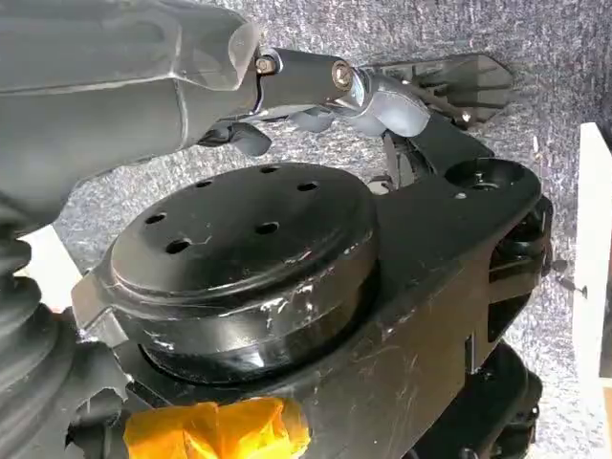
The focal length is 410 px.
Prompt: Let me know how far beyond the spot at column 323, row 195 the spot at column 462, row 235 sits along the viewing direction. Report lengths in mm. Use a full sentence.
Response: Seen from the camera, the spot at column 462, row 235 lies further off than the spot at column 323, row 195 by about 39 mm.

Prompt: Need depth of the spot at column 468, row 441 from the camera. Report lengths in mm. Use a full sentence.
Response: The range from the camera to the spot at column 468, row 441 is 277 mm.

Prompt: I want to know how far the spot at column 92, row 329 is from the camera. Report lengths in mm. Use a full sentence.
Response: The spot at column 92, row 329 has a depth from the camera of 135 mm.

Prompt: Estimate how far from the lens the spot at column 139, row 390 is. Report lengths in mm. Use a full sentence.
Response: Along the camera's viewing axis, the spot at column 139, row 390 is 147 mm out.

Prompt: Taking 200 mm as the threshold, is the spot at column 297, row 264 beyond it from the camera? (yes/no)
Response: no

Prompt: how far is it the spot at column 139, row 390 to the spot at column 468, row 441
Report lengths in mm. Use a full sentence.
Response: The distance separating the spot at column 139, row 390 and the spot at column 468, row 441 is roughly 234 mm.

Prompt: The spot at column 294, row 318 is less than 70 mm from camera, true? (yes/no)
Response: no

